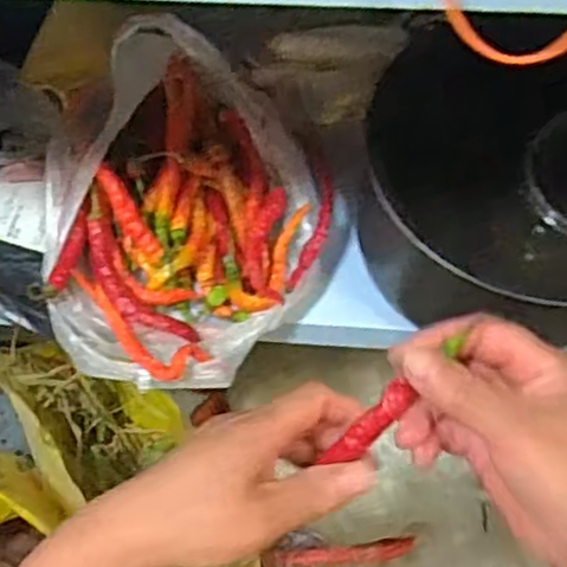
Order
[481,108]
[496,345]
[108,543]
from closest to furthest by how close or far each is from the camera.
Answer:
[108,543] → [496,345] → [481,108]

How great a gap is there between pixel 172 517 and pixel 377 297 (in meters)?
0.35

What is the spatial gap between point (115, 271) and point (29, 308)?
72 millimetres

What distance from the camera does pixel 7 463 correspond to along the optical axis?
917 millimetres

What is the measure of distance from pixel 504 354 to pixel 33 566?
0.23 meters

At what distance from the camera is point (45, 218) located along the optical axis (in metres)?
0.61

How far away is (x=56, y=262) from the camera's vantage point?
587 millimetres

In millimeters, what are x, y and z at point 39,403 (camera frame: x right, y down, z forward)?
(-299, 146, 939)

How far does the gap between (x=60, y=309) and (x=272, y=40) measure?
0.28 metres

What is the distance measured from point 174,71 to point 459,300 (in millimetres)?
290

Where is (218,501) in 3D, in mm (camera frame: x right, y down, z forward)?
(-28, 93, 335)

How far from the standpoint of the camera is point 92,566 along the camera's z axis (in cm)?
32.1

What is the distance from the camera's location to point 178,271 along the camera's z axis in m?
0.62

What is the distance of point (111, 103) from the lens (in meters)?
0.61

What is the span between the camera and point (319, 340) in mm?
655

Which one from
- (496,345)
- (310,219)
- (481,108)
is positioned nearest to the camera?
(496,345)

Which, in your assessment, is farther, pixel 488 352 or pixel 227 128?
pixel 227 128

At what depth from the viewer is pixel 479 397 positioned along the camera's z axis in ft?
1.18

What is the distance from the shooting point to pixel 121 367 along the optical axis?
23.20 inches

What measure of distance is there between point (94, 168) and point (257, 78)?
0.542 ft

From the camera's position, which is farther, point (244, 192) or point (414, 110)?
point (244, 192)

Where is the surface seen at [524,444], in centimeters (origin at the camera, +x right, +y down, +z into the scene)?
(10.0, 6.8, 34.8)
